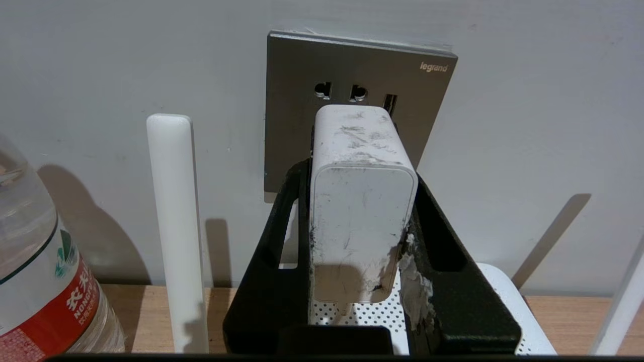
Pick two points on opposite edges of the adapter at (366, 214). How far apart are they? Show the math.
True size: about 3.0 cm
Edge pixels: (309, 212), (410, 216)
Apparent size = sqrt((410 - 309)^2 + (216 - 212)^2) = 101 px
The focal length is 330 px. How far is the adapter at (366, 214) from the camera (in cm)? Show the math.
Distance = focal length * true size / apparent size = 330 * 3.0 / 101 = 9.8 cm
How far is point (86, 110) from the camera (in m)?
0.166
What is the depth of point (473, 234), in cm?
23.3
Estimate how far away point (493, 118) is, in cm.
17.7
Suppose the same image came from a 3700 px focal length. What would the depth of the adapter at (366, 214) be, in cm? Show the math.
Distance = focal length * true size / apparent size = 3700 * 3.0 / 101 = 109.9 cm
